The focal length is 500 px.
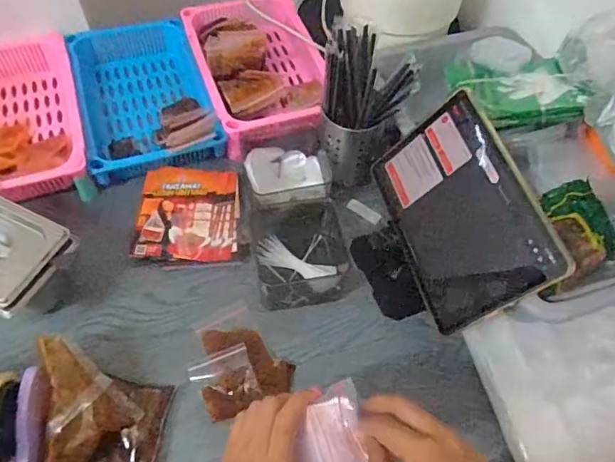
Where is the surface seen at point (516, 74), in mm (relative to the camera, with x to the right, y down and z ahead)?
(314, -235, 748)

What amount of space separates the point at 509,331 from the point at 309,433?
0.296 m

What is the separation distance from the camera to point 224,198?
0.715 meters

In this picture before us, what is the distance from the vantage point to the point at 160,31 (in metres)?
0.885

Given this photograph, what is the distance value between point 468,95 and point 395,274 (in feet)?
0.797

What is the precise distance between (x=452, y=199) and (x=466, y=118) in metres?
0.097

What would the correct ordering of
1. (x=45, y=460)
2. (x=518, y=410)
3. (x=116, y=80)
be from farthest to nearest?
(x=116, y=80), (x=518, y=410), (x=45, y=460)

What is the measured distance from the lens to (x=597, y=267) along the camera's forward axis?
60.4cm

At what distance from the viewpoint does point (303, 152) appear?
2.450 ft

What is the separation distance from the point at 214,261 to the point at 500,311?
1.178 ft

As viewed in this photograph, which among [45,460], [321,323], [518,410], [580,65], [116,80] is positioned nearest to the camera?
[45,460]

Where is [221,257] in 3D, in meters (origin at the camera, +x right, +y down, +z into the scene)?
(-0.116, 0.036, 0.666)

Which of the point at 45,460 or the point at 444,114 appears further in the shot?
the point at 444,114

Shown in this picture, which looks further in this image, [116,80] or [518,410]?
[116,80]

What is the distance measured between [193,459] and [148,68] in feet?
2.098

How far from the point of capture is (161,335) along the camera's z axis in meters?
0.631

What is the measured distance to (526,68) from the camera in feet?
2.460

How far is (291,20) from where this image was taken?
2.960ft

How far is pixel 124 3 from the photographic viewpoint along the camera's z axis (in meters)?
0.904

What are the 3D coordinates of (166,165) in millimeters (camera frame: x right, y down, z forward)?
(-212, -99, 748)

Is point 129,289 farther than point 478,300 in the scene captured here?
Yes

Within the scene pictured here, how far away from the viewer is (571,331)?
583 mm

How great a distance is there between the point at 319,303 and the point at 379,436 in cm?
29.0
